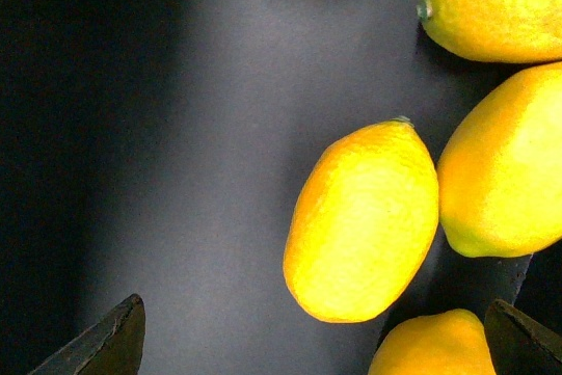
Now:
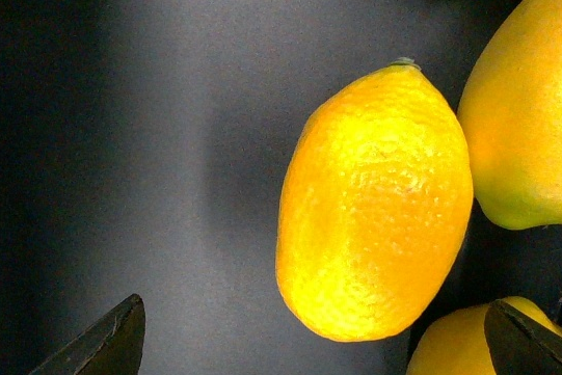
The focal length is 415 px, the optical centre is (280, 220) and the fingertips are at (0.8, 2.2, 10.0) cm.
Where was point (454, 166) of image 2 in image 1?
[425, 200]
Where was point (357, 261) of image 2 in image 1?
[345, 257]
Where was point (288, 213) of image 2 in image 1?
[299, 217]
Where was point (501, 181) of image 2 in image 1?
[460, 217]
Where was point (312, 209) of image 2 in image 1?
[317, 216]
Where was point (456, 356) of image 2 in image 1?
[411, 346]
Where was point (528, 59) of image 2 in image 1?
[487, 133]
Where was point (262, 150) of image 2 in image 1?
[286, 168]
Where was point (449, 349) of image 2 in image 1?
[406, 341]
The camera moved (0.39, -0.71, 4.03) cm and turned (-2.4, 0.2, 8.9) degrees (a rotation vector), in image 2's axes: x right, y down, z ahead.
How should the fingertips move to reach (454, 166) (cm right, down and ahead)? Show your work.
Match in image 1: (425, 200)
Lens distortion: small
With the camera's turn undone = (425, 200) rotated by (2.4, -0.2, -8.9) degrees = (418, 160)
Parallax in x = 418 - 454 = -36 px
Pixels from centre = 418 - 280 = 138 px
Depth = (focal length * move right - pixels from centre * move ahead) / parallax = (415 * 0.39 - 138 * 4.03) / (-36) = (161.85 - 556.14) / (-36) = -394.29 / (-36) = 11.0 cm
Right of the camera = (x - centre x) * depth / focal length = (454 - 280) * 11.0 / 415 = 4.6 cm
Down from the camera = (y - centre y) * depth / focal length = (166 - 220) * 11.0 / 415 = -1.4 cm
From the fingertips = (right, down, depth) - fingertips = (4.6, -1.4, 11.0) - (0.8, 2.2, 10.0) = (3.8, -3.6, 1.0) cm
Is that point where the fingertips would close? no
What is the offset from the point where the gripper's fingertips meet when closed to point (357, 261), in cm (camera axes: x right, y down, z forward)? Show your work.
Match in image 1: (345, 257)
Lens distortion: small
With the camera's turn undone = (345, 257) rotated by (2.4, -0.2, -8.9) degrees = (347, 229)
Parallax in y = 229 - 261 = -32 px
Pixels from centre = 229 - 220 = 9 px
Depth = (focal length * move down - pixels from centre * move ahead) / parallax = (415 * (-0.71) - 9 * 4.03) / (-32) = (-294.65 - 36.27) / (-32) = -330.92 / (-32) = 10.3 cm
Right of the camera = (x - centre x) * depth / focal length = (357 - 280) * 10.3 / 415 = 1.9 cm
Down from the camera = (y - centre y) * depth / focal length = (261 - 220) * 10.3 / 415 = 1.0 cm
From the fingertips = (right, down, depth) - fingertips = (1.9, 1.0, 10.3) - (0.8, 2.2, 10.0) = (1.1, -1.2, 0.3) cm
Is that point where the fingertips would close? maybe
